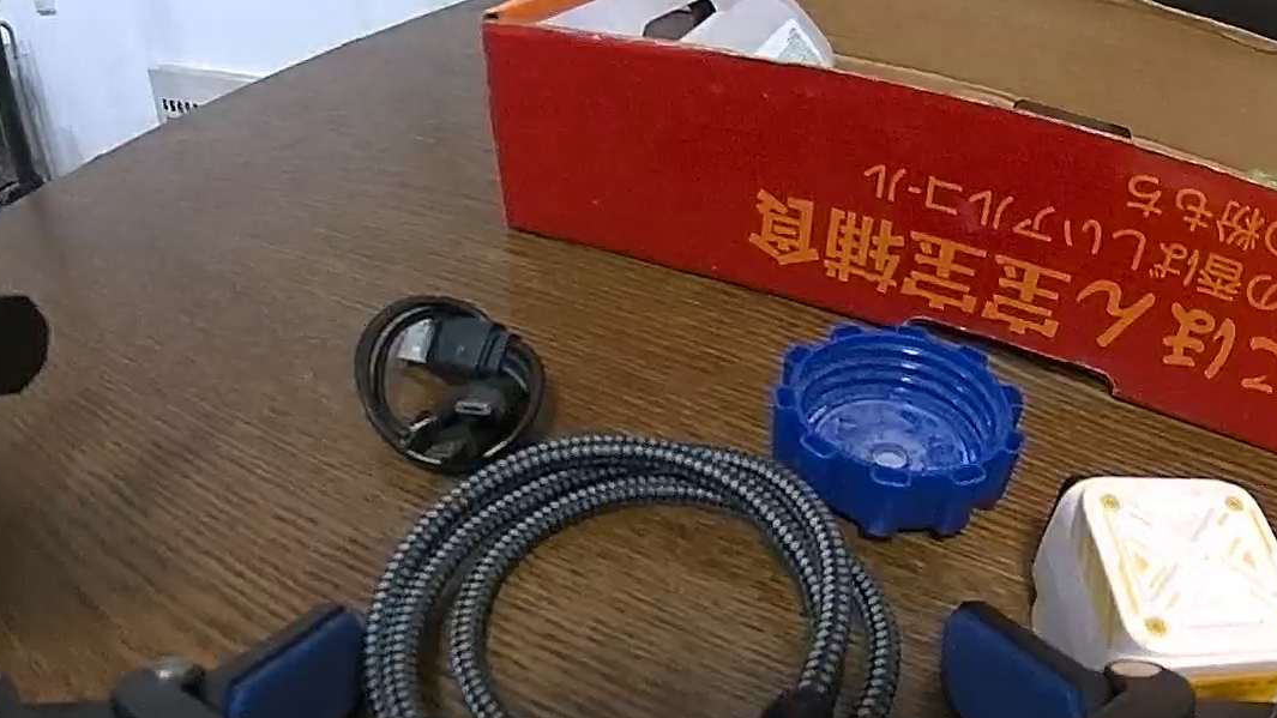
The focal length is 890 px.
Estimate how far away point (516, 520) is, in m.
0.17
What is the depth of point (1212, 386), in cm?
19.7
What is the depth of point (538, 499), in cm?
17.7
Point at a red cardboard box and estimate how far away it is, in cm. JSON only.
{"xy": [956, 257], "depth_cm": 21.4}
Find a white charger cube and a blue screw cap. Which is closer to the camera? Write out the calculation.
White charger cube: pixel (1176, 581), depth ≈ 12.6 cm
Blue screw cap: pixel (896, 424), depth ≈ 18.4 cm
Comparison: 12.6 < 18.4
Closer: white charger cube
